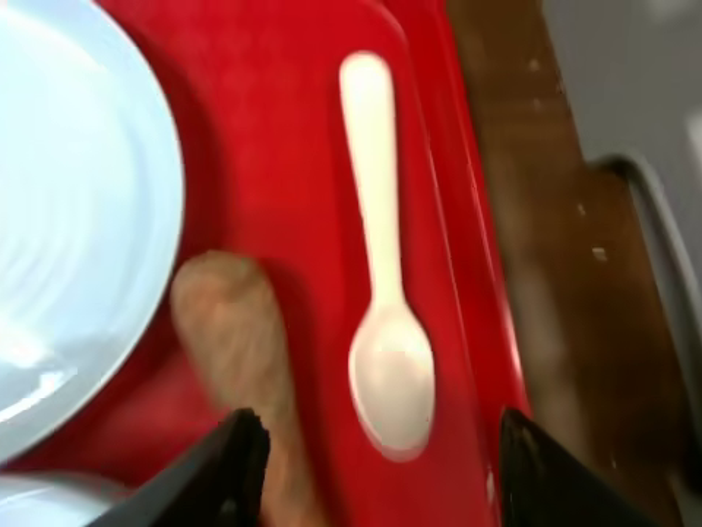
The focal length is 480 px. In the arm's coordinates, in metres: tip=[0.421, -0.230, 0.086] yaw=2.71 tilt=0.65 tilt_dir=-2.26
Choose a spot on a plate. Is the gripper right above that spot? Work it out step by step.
Plate: pixel (48, 167)
Spot straight below the gripper: (335, 392)
Offset right in the picture ≈ -0.107 m
Offset up in the picture ≈ 0.079 m
Picture right, in the arm's axes = (cos(yaw), sin(yaw)) = (cos(2.71), sin(2.71)) = (-0.908, 0.418)
Picture up, in the arm's axes = (-sin(yaw), cos(yaw)) = (-0.418, -0.908)
Move = offset right · picture right + offset up · picture up = -0.107 · (-0.908, 0.418) + 0.079 · (-0.418, -0.908) = (0.064, -0.116) m
New position = tip + move = (0.421, -0.230) + (0.064, -0.116) = (0.485, -0.346) m
Length of the move = √(0.064² + (-0.116)²) = 0.132 m
Lined up (within 0.02 m)? 0.132 ≥ 0.02, so no
